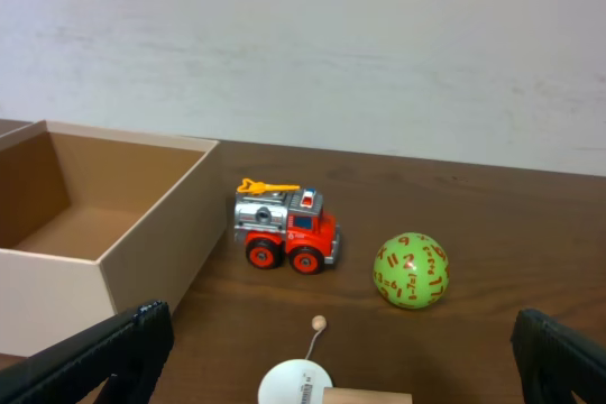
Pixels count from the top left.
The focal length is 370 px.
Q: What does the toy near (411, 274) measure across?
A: Roughly 62 millimeters
